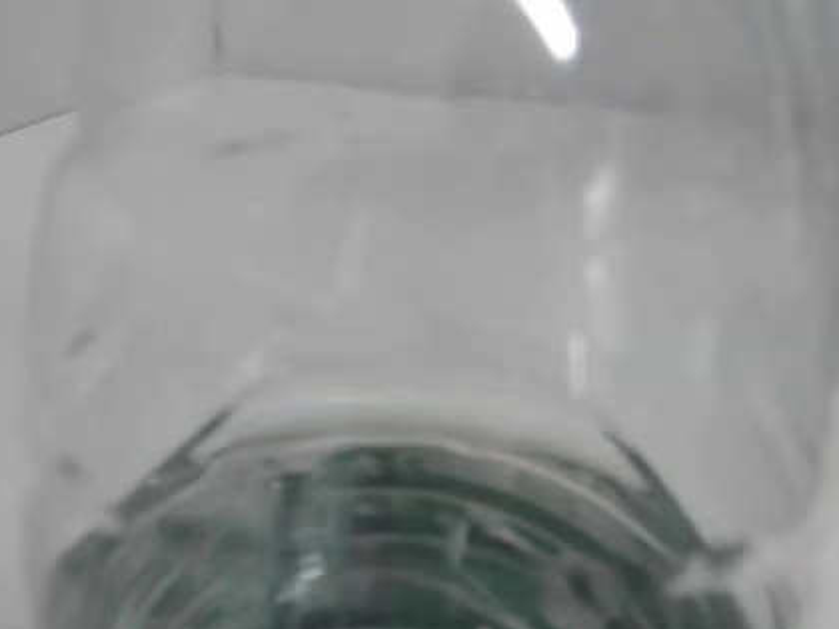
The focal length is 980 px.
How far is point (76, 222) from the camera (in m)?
0.40
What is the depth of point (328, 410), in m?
0.28
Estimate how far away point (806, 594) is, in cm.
21.4
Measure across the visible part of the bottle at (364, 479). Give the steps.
Physical size ≈ 20.1 cm
Opposite edges: (38, 479), (826, 479)
Apparent size = 826 - 38 = 788 px
